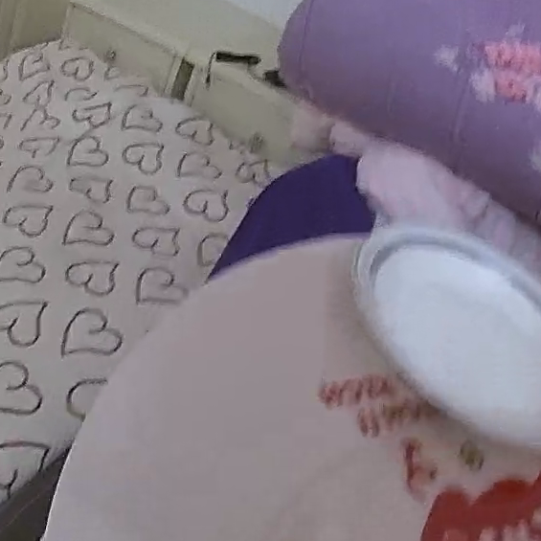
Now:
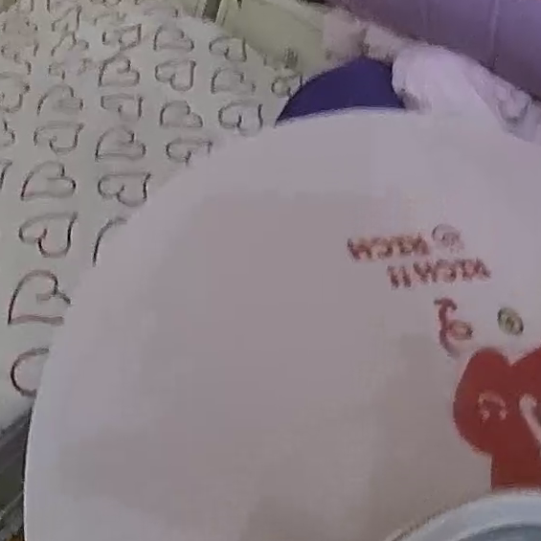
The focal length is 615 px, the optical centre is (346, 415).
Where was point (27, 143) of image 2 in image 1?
out of view
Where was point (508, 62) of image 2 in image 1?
[471, 165]
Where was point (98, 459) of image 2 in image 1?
out of view
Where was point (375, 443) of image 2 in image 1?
out of view
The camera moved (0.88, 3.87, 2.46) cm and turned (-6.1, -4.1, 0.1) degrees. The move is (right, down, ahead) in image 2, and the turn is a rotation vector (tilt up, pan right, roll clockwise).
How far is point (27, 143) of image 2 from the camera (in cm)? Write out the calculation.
Same point in image 1: out of view, so can't triangulate
Estimated depth ≈ 82.2 cm
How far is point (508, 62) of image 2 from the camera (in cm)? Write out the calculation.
Same point in image 1: (471, 165)
Lens distortion: too large to triangulate
Estimated depth ≈ 60.9 cm
